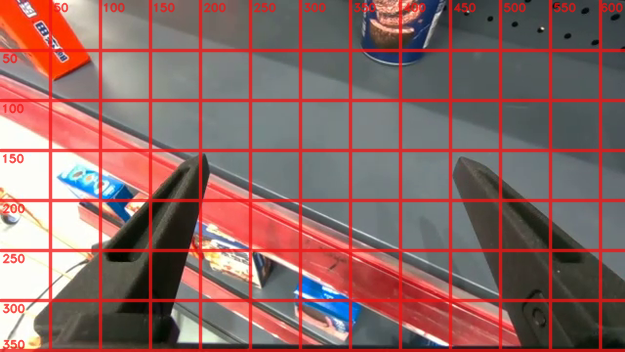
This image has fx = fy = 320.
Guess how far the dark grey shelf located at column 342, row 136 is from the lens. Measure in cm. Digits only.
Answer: 25.9
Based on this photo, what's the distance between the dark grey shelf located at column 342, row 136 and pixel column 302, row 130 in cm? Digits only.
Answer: 3.3
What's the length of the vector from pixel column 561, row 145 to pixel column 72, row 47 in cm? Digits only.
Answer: 44.3
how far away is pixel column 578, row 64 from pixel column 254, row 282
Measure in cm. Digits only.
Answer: 53.5
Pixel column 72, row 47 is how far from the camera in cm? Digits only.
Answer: 30.0
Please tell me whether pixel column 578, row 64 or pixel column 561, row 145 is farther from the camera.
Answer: pixel column 578, row 64
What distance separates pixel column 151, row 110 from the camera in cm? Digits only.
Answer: 27.5
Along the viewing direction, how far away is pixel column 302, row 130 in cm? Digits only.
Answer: 26.2
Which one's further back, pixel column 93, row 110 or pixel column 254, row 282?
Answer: pixel column 254, row 282
